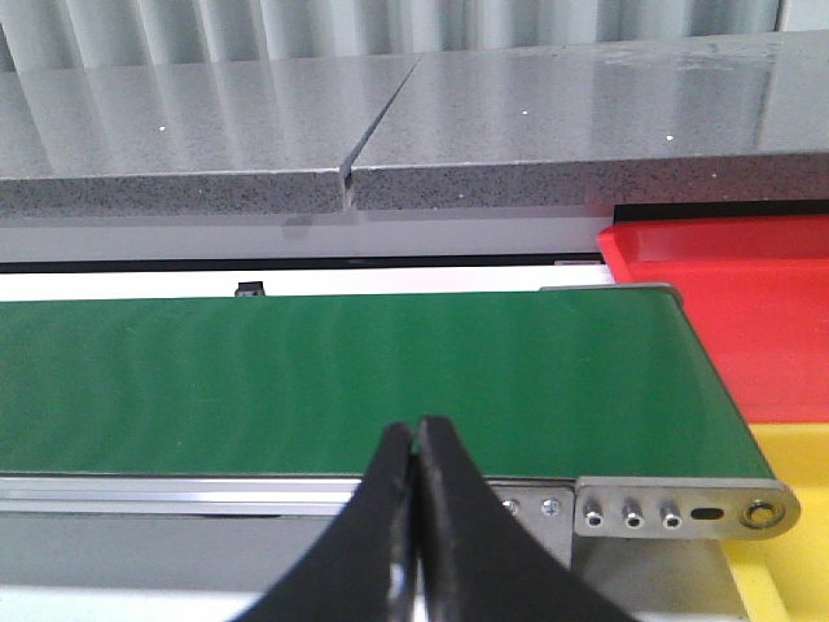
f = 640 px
- Looking at the wrist camera feed, what's the up/down separation between the yellow plastic tray @ (790,582) and the gripper's pointing line in centimeters? Digits only. Positive means up.
= -14.4
- Would a move to the left bring the gripper in line with the yellow plastic tray @ (790,582)?
= no
- If the end effector travels 8cm straight along where it's pointed, does it stop short of the yellow plastic tray @ (790,582)?
= yes
